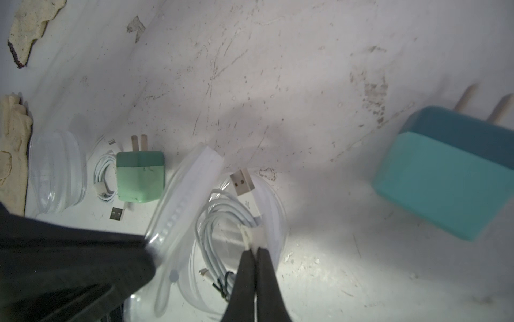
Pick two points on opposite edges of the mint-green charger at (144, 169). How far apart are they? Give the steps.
True size ~ 4.5 cm
Endpoints: (116, 169), (164, 169)
Apparent size = 164 - 116 = 48 px
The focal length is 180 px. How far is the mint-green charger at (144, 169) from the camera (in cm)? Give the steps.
Distance from the camera = focal length * true size / apparent size = 180 * 4.5 / 48 = 16.9 cm
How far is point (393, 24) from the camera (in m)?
0.108
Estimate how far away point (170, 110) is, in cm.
18.6
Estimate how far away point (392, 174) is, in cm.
8.9
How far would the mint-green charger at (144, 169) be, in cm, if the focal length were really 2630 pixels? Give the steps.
Distance from the camera = focal length * true size / apparent size = 2630 * 4.5 / 48 = 246.6 cm
